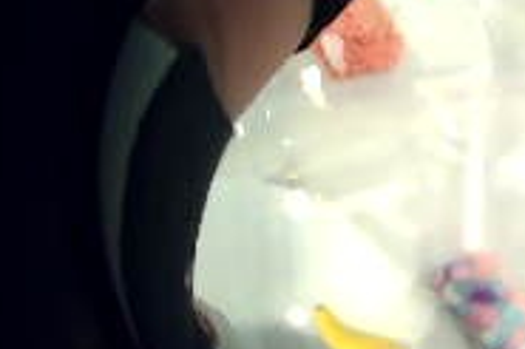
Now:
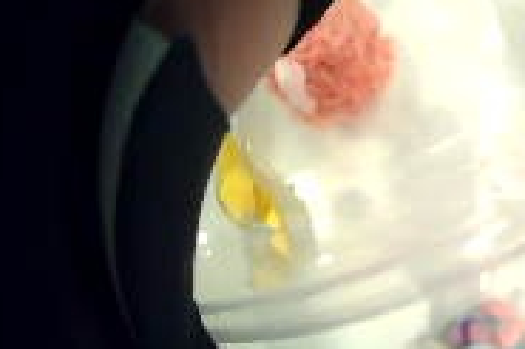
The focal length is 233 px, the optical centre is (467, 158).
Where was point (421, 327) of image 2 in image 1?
[410, 271]
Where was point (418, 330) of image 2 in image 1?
[408, 274]
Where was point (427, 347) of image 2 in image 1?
[414, 295]
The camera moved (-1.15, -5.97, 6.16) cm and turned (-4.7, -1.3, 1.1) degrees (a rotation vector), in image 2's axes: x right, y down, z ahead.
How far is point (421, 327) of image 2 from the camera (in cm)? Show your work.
Match in image 1: (410, 271)
Lens distortion: too large to triangulate
Estimated depth ≈ 19.6 cm
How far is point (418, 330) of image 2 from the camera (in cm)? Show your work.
Match in image 1: (408, 274)
Lens distortion: too large to triangulate
Estimated depth ≈ 19.5 cm
